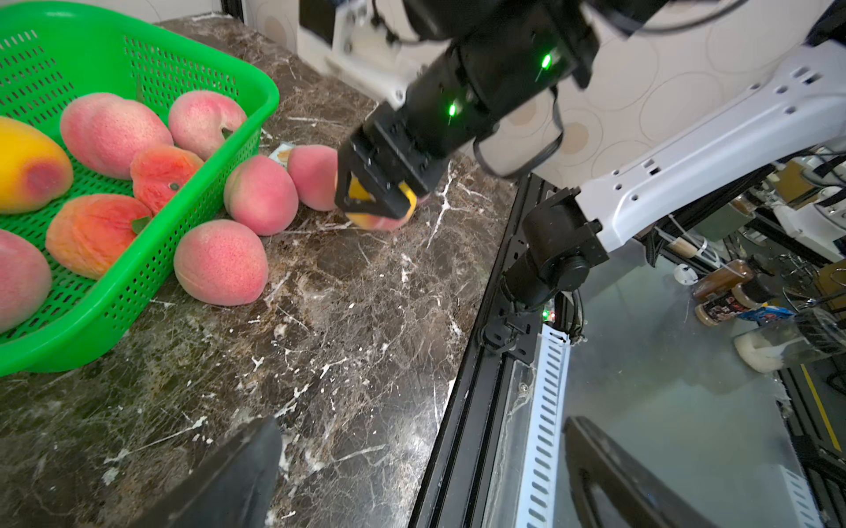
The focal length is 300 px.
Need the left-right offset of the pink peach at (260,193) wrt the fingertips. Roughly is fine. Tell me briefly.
Estimate: 7 inches to the left.
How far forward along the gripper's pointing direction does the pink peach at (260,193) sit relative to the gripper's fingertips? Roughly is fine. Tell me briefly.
Estimated 10 inches.
